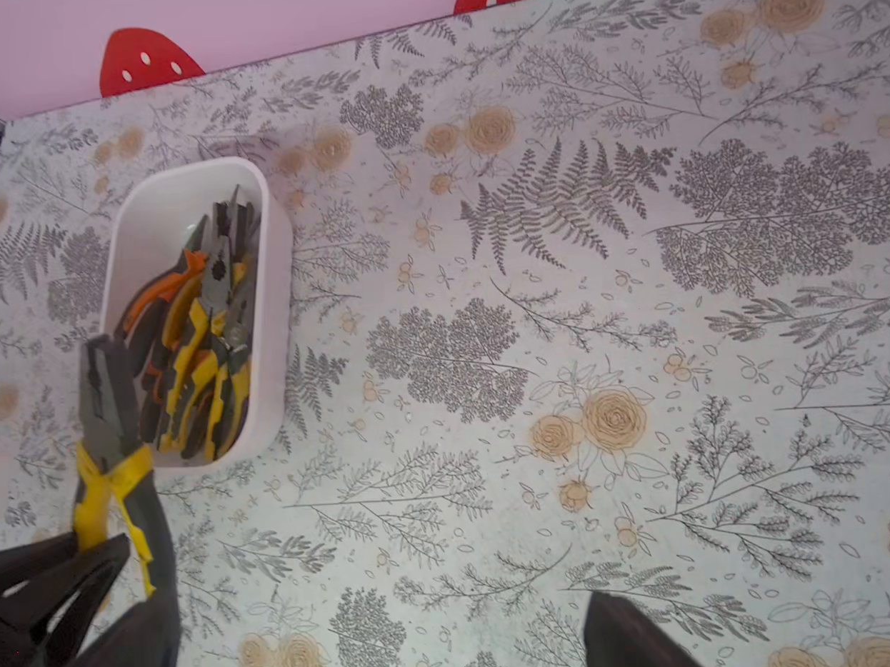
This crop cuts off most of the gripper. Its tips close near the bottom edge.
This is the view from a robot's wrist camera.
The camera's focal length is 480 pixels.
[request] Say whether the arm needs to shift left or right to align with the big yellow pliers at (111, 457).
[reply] Left
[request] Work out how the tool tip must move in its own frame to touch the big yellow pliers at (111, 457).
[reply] Left: 12.5 centimeters, then down: 5.2 centimeters, then forward: 11.9 centimeters
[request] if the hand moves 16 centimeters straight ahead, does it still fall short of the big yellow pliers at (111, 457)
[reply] No
